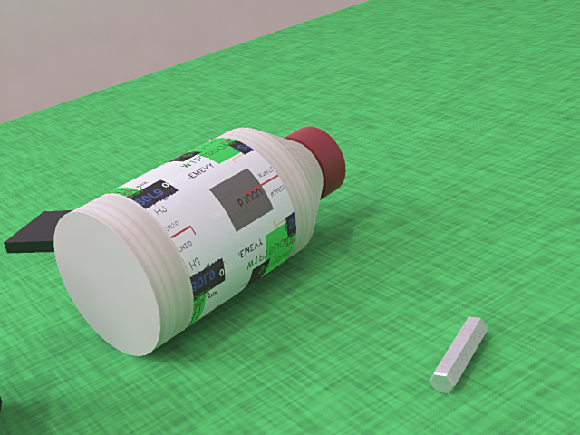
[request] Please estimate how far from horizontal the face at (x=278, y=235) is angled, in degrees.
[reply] 81
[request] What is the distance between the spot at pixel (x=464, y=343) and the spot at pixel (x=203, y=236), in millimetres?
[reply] 93
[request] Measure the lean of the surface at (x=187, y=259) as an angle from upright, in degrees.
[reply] 13
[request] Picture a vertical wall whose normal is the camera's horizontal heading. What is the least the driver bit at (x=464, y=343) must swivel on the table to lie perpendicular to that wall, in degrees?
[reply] 34
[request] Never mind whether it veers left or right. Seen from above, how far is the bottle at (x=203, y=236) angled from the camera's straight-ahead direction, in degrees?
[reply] 46
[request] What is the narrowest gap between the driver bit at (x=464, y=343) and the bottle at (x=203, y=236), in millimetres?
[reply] 77
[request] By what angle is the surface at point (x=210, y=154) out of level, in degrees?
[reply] 11
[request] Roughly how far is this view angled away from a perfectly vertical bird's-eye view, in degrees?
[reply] 67
